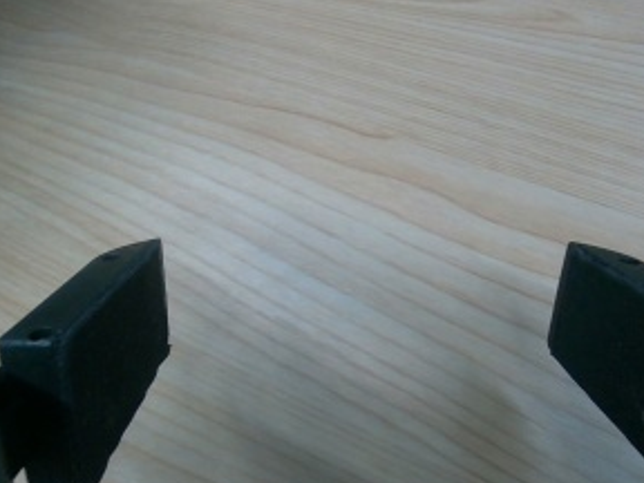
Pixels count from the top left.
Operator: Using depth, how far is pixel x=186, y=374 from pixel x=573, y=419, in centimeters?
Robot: approximately 9.0 cm
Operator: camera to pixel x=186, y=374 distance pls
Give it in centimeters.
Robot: approximately 11.8 cm
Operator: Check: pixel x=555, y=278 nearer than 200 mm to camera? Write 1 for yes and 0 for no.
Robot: 1
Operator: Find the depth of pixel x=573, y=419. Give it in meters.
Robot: approximately 0.109 m
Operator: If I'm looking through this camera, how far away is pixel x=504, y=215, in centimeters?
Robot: approximately 14.2 cm
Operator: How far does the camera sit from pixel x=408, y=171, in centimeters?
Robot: approximately 15.3 cm
